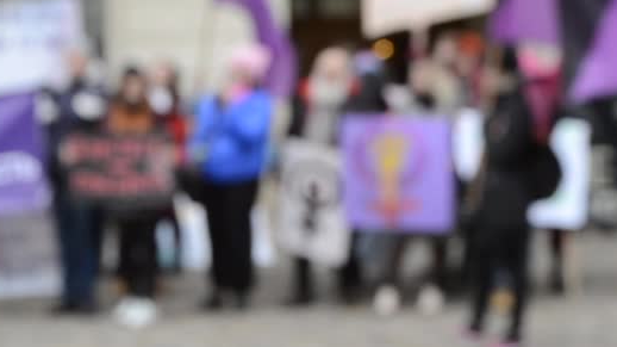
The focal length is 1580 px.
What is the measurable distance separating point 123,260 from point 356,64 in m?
2.00

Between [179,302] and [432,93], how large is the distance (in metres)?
2.20

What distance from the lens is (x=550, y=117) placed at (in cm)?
860

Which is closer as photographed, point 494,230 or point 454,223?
point 494,230

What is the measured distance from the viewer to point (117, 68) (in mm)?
14979

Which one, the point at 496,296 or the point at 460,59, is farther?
the point at 460,59

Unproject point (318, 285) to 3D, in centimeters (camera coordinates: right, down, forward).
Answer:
(7, 80, 1120)

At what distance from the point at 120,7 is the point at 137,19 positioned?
20 cm

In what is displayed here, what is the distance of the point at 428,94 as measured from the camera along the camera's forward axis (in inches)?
407

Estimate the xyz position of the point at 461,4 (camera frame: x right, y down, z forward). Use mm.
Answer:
(1148, -1269, 11801)

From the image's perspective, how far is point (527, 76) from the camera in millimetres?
8718

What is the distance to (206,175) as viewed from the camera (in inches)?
396

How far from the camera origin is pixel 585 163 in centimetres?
1077

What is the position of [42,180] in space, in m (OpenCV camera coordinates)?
(-1.71, 0.05, 10.12)

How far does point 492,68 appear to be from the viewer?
8.87 meters

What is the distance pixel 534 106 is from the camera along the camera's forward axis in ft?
27.9

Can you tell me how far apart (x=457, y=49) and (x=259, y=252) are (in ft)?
7.38

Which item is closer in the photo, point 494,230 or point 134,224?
point 494,230

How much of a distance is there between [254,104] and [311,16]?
15061mm

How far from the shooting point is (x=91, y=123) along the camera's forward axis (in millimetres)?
9953

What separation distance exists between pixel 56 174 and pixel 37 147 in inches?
9.0
